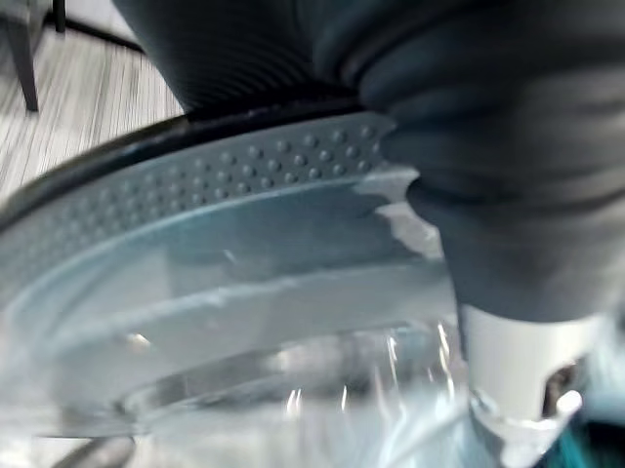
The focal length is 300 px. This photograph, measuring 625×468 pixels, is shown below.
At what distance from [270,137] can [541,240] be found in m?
0.06

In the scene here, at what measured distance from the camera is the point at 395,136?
6.2cm

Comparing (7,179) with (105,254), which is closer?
(105,254)

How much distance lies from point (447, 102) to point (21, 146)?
0.80m

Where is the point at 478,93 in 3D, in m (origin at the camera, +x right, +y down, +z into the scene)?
(0.024, -0.024, 0.047)

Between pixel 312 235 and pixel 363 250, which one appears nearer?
pixel 312 235

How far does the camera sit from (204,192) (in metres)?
0.08

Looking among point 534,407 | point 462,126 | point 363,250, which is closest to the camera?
point 462,126

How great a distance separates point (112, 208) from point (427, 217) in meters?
0.08

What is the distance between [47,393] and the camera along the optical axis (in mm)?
139

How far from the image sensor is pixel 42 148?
1.932ft

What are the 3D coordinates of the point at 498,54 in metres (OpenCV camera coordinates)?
(0.025, -0.028, 0.043)

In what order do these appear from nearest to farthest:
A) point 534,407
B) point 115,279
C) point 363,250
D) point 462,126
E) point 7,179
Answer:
point 462,126, point 534,407, point 115,279, point 363,250, point 7,179

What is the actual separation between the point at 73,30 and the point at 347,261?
1076 millimetres

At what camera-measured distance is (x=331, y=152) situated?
0.07 meters

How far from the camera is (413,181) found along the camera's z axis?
7.0 cm

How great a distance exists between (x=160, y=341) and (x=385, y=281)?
9.2 centimetres

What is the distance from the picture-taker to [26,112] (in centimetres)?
60.6

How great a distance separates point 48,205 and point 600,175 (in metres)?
0.12

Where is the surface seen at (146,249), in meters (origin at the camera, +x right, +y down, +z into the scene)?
(-0.052, -0.001, 0.092)

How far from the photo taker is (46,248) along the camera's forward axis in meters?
0.09

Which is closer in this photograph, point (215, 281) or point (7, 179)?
point (215, 281)

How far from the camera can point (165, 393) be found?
7.06 inches
